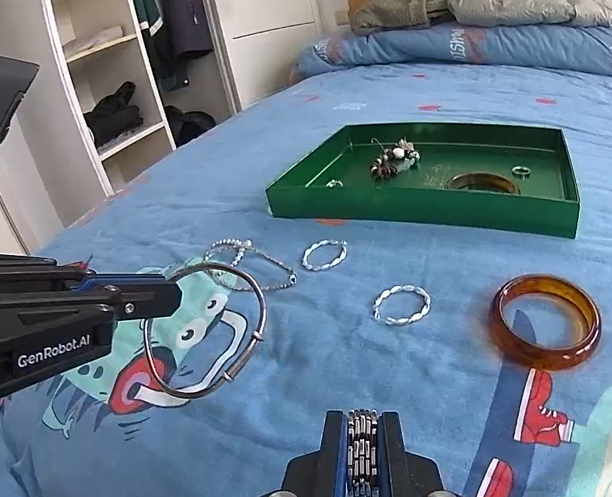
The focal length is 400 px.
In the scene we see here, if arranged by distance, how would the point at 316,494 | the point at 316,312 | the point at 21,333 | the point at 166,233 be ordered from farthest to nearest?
the point at 166,233 → the point at 316,312 → the point at 21,333 → the point at 316,494

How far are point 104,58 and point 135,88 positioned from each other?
0.240 meters

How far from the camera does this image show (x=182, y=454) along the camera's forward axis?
0.220 metres

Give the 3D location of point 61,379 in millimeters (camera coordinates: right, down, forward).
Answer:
(-239, 111, 318)

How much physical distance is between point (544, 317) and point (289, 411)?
0.172 m

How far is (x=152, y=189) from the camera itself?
2.275 feet

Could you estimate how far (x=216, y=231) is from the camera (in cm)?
44.3

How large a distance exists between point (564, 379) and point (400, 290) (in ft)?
0.432

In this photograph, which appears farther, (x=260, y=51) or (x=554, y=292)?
(x=260, y=51)

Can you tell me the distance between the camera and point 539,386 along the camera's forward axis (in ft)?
0.600

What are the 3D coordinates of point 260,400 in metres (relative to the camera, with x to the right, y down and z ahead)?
(-0.030, 0.094, 0.240)

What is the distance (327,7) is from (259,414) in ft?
7.160

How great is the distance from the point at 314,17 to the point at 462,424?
2.193 meters

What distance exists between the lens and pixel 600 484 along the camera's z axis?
126mm

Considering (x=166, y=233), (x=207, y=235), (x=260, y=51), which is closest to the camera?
(x=207, y=235)

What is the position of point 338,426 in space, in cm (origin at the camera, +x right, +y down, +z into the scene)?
(0.8, 4.9, 10.2)

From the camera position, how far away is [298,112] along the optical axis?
34.81 inches

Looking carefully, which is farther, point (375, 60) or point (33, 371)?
point (375, 60)

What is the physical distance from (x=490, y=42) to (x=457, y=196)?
1.112 metres

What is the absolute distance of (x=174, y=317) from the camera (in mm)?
337

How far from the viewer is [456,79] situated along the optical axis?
36.90 inches

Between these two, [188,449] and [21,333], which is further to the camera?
[188,449]

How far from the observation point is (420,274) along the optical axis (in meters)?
0.290
